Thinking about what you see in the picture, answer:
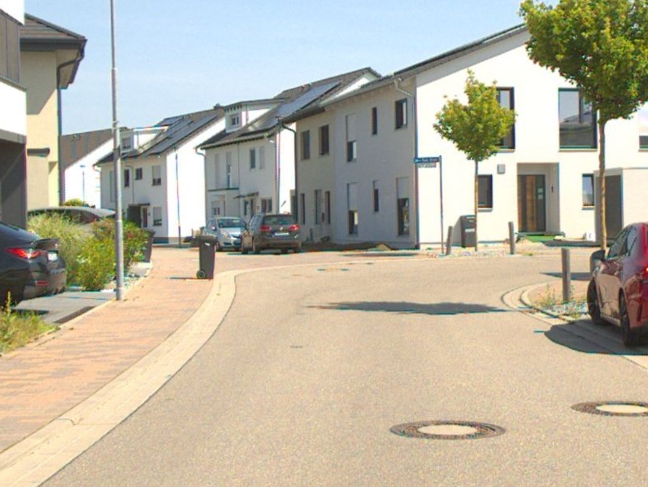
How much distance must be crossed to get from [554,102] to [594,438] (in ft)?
134

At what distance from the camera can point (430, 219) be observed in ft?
156

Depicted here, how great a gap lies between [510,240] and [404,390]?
37.4 metres

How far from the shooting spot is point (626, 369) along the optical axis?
43.7ft

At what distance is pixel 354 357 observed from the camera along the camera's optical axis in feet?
47.5

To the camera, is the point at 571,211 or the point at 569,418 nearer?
the point at 569,418

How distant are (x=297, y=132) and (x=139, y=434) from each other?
56.6 metres

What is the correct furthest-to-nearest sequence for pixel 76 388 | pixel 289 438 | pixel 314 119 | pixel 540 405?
pixel 314 119
pixel 76 388
pixel 540 405
pixel 289 438

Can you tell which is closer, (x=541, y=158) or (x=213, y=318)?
(x=213, y=318)

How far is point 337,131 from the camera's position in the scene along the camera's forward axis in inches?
2297

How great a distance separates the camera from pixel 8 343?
14.7 metres

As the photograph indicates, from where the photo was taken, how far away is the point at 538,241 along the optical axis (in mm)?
47389

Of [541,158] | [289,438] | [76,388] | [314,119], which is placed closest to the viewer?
[289,438]

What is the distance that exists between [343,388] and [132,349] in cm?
373

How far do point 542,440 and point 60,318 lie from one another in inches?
445

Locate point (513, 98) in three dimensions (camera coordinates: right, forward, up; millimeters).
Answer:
(7053, 48533, 5158)

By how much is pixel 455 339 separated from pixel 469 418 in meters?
6.43

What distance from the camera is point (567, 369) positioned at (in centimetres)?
1334

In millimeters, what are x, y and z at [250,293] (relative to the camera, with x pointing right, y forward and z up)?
(-1395, 25334, -905)

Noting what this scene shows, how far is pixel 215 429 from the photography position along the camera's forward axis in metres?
9.64

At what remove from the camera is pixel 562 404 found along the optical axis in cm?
1082

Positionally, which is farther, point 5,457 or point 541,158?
point 541,158

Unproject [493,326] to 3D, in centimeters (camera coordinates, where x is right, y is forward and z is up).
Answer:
(239, 1833, -111)
